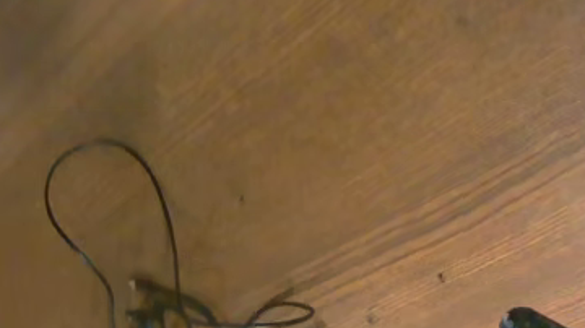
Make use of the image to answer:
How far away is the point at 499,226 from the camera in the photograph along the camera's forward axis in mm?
367

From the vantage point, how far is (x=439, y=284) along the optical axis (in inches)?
15.14

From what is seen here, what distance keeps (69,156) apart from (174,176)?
0.396 feet

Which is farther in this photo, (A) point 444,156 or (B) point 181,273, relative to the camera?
(B) point 181,273

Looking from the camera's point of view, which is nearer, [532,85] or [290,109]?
[532,85]

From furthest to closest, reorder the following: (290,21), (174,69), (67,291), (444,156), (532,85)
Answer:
1. (67,291)
2. (174,69)
3. (290,21)
4. (444,156)
5. (532,85)

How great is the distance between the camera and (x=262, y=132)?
0.419 meters

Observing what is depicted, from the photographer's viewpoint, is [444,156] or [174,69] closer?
[444,156]

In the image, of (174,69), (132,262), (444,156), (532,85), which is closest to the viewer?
(532,85)

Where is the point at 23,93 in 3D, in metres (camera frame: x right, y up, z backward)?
(-0.270, 0.071, -0.505)

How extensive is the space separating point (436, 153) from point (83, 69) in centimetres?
32.1

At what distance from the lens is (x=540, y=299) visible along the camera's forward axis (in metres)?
0.364

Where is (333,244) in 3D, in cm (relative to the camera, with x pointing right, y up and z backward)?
(3.1, -6.1, -40.8)

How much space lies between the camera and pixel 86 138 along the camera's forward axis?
0.482m

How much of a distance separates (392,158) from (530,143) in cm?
8.9

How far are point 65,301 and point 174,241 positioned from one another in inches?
6.03

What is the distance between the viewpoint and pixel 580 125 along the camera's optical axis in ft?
1.128

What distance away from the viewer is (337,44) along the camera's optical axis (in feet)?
1.285

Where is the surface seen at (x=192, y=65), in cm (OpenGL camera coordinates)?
(-8.4, 8.3, -43.5)

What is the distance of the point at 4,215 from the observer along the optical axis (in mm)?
531

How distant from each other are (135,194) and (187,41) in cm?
14.5

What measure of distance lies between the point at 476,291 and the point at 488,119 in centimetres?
11.8

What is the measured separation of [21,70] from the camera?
1.650 feet
